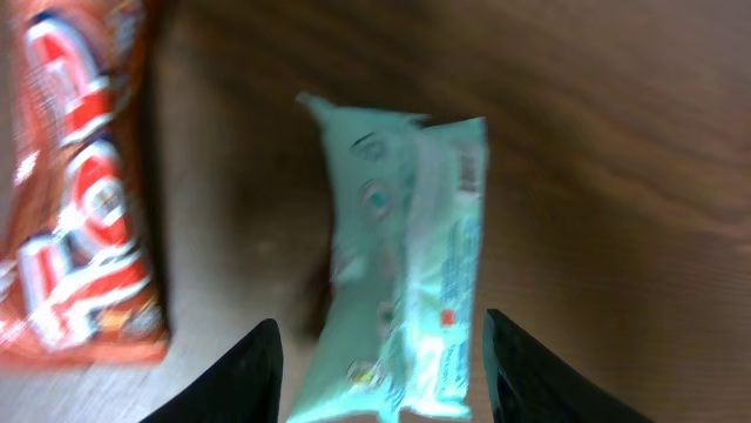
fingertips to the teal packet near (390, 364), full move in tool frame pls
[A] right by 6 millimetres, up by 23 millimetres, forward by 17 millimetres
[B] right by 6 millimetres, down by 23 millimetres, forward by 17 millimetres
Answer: B
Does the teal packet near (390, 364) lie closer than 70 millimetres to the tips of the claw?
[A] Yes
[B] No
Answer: A
